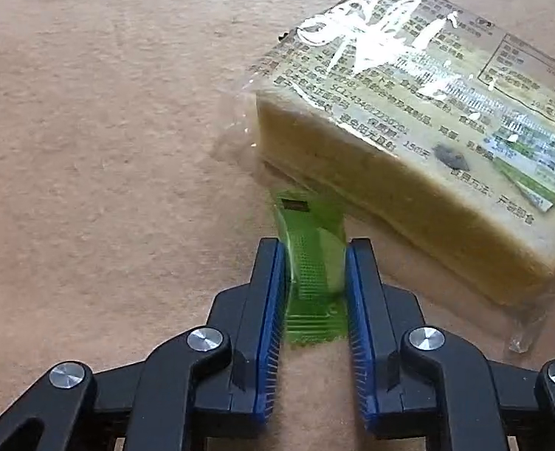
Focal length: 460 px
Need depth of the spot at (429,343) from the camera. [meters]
0.080 m
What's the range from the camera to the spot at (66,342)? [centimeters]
11.0 cm
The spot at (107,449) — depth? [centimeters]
7.7 cm
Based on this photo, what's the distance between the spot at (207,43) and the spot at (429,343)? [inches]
5.8 in
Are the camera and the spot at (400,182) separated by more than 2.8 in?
Yes
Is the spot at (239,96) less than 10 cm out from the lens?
No
